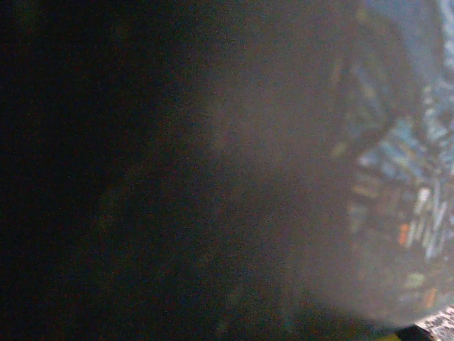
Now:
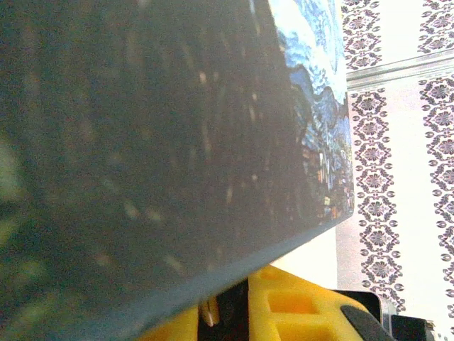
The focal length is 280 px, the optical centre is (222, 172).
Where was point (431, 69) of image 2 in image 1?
out of view
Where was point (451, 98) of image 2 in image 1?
out of view
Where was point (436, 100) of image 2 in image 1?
out of view
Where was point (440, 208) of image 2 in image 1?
out of view
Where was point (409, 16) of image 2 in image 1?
out of view
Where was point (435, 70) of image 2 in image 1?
out of view
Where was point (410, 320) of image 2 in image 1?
out of view
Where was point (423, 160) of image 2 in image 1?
out of view
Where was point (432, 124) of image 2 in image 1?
out of view
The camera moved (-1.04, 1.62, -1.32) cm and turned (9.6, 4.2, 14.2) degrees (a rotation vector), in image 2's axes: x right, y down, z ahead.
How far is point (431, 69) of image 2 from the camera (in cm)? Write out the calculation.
In image 1: out of view, so can't triangulate
Depth ≈ 57.8 cm
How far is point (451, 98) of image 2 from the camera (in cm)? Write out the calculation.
In image 1: out of view, so can't triangulate
Depth ≈ 55.8 cm
